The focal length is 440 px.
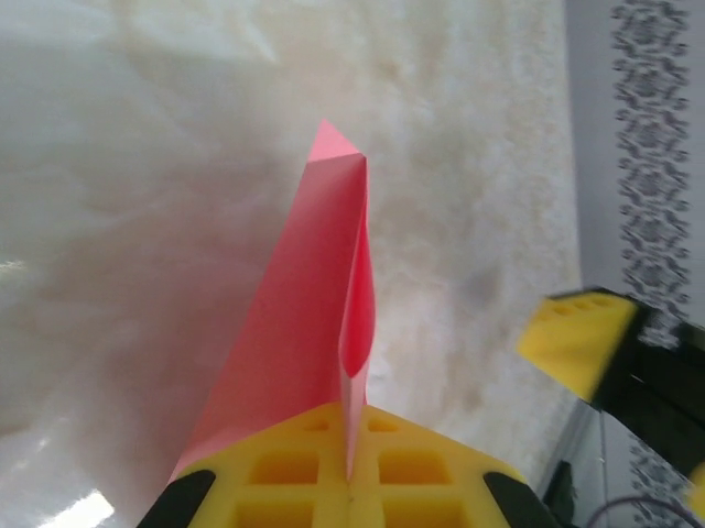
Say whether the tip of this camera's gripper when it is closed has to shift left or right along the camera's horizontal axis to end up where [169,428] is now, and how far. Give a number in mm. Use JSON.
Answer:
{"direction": "left", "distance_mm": 53}

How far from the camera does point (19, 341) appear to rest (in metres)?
0.099

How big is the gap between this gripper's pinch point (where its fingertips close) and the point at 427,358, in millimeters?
159

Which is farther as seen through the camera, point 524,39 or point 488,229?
point 524,39

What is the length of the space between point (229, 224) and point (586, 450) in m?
0.614

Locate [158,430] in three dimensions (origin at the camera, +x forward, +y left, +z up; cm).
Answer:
(12.5, 5.4, -4.7)

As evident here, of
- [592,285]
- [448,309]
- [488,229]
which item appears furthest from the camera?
[592,285]

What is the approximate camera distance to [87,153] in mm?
110

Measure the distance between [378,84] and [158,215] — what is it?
0.131 meters

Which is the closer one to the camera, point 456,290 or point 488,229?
point 456,290

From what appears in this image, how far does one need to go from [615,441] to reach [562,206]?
0.411 meters

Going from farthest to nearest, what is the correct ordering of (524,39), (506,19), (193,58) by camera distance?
1. (524,39)
2. (506,19)
3. (193,58)

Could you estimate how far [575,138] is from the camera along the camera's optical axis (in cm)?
53.7

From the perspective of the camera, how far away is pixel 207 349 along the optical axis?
13.7cm

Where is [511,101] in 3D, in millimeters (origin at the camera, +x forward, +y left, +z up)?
(348, -134, 134)

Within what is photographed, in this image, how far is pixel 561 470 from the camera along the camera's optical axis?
457 mm

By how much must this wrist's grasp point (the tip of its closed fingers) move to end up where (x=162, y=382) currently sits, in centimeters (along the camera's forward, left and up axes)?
(3.2, 5.4, 0.1)

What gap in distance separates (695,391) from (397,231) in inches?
5.94

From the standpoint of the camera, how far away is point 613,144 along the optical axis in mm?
539

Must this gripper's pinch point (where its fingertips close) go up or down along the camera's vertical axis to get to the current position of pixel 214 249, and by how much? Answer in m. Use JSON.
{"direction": "up", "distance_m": 0.040}

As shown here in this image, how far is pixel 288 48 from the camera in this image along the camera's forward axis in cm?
16.3

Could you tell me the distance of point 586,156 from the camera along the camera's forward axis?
54.9 centimetres

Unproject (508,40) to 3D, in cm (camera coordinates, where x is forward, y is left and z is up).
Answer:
(34.3, -13.0, 18.2)

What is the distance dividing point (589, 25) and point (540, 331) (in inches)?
19.29

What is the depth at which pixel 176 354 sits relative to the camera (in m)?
0.129

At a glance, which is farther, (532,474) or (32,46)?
(532,474)

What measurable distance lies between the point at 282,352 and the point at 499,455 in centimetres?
26.9
